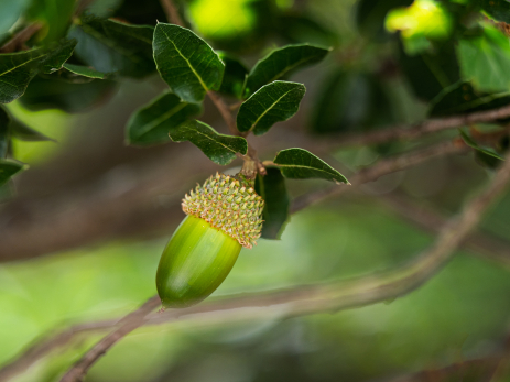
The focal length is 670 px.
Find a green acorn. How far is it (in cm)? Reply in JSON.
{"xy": [208, 240], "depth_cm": 15.0}
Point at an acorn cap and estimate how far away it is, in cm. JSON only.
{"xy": [228, 207], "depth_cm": 15.2}
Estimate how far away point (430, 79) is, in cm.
22.3
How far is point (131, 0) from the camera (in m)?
0.203
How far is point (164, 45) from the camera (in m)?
0.147
